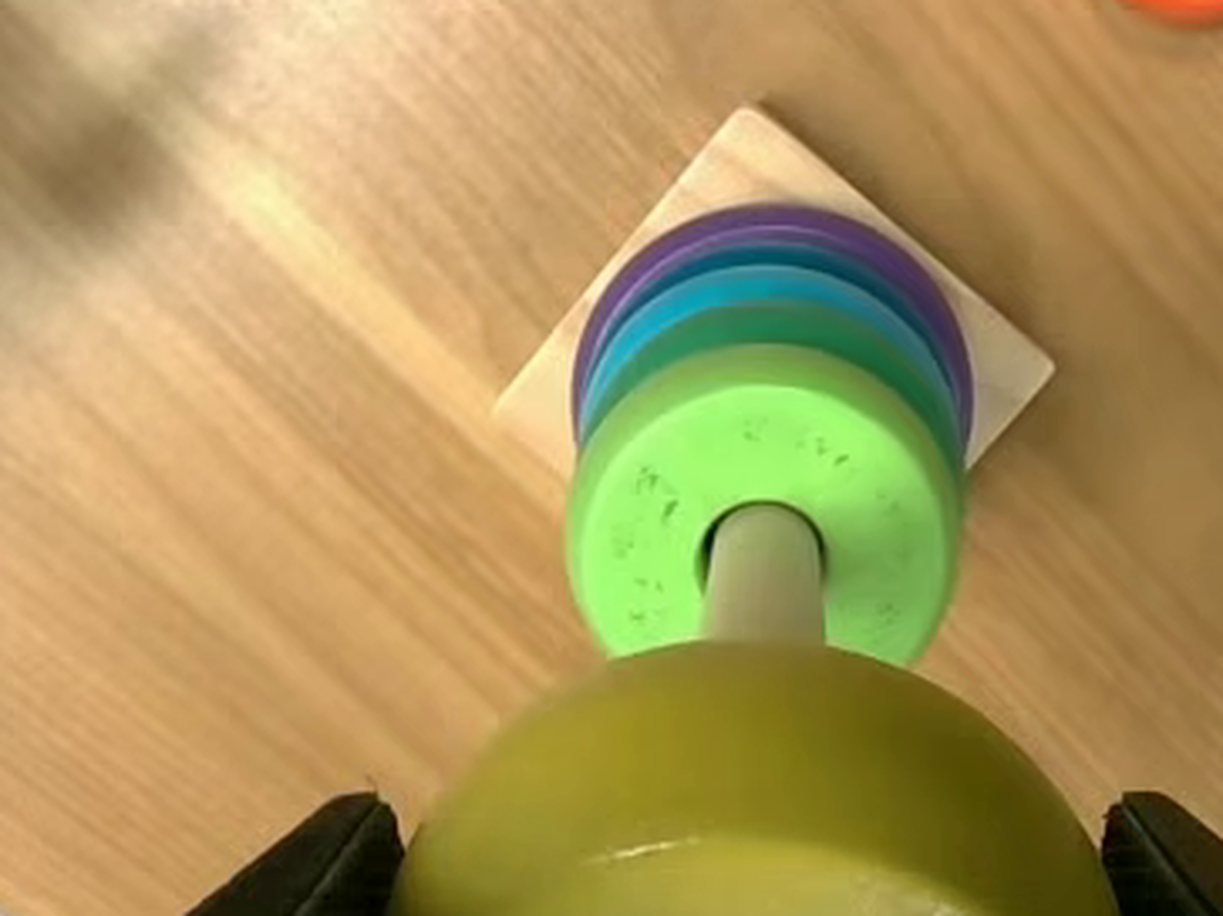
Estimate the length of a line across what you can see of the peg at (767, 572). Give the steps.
True size ≈ 1.4 cm
Edges: (709, 572), (823, 572)
Size in pixels = 823 − 709 = 114 px
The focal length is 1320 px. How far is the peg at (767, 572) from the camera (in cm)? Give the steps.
Depth = focal length × true size ÷ size in pixels = 1320 × 1.4 ÷ 114 = 16.2 cm
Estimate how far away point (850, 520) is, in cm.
16.9
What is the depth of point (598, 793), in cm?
8.0
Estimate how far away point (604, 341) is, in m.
0.23
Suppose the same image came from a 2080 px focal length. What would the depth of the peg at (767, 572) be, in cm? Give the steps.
Depth = focal length × true size ÷ size in pixels = 2080 × 1.4 ÷ 114 = 25.5 cm
